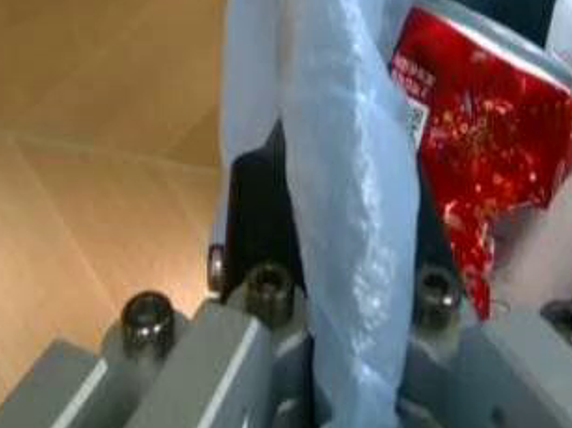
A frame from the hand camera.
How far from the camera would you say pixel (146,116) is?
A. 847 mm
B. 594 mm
A
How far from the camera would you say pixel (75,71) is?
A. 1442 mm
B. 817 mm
B
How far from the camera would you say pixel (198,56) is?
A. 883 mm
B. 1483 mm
A
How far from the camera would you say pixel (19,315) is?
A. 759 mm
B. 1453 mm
A
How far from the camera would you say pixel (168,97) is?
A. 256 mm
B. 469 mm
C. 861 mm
C
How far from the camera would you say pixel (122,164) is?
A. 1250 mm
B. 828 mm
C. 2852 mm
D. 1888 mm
B
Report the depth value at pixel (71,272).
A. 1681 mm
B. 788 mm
B
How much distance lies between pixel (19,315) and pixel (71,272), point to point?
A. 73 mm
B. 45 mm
A
